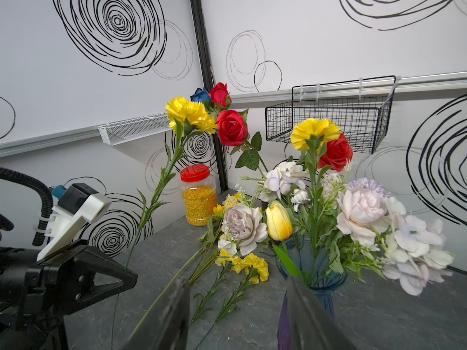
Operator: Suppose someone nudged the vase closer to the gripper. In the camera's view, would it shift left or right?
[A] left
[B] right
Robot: A
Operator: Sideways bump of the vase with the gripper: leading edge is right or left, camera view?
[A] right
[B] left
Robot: A
